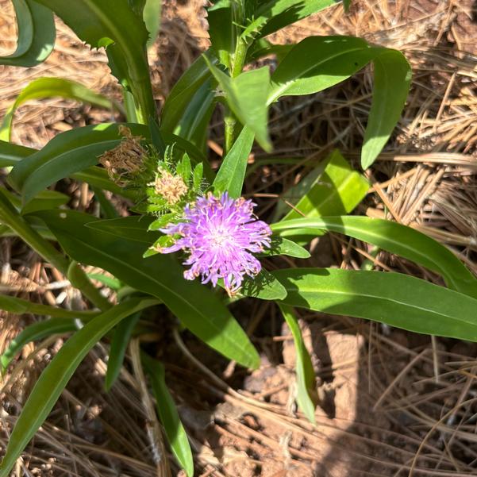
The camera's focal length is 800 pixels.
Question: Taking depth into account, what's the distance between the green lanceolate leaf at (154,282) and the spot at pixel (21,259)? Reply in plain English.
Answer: Roughly 124 mm in a straight line.

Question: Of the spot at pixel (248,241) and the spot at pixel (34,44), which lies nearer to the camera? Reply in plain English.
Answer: The spot at pixel (248,241), I think.

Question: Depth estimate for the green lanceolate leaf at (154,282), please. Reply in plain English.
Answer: 412 mm from the camera.

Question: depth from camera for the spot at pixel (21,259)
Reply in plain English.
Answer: 495 mm, roughly.

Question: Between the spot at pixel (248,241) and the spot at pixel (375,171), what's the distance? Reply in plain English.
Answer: The distance is about 181 mm.

